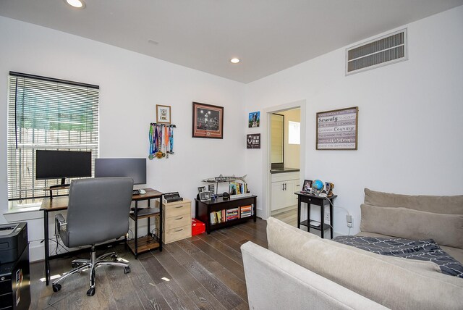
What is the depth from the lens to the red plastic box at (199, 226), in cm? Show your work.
Opposite edges: (194, 218), (194, 235)
True span across the line of sight ≈ 28.4 cm
Span in the image = 235 − 218 = 17 px
Focal length ≈ 210 px
Distance = focal length × true span / span in the image = 210 × 28.4 / 17 = 350.8 cm
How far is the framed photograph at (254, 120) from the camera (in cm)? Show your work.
Opposite edges: (254, 111), (254, 127)
True span across the line of sight ≈ 33.0 cm
Span in the image = 127 − 111 = 16 px
Distance = focal length × true span / span in the image = 210 × 33.0 / 16 = 433.1 cm
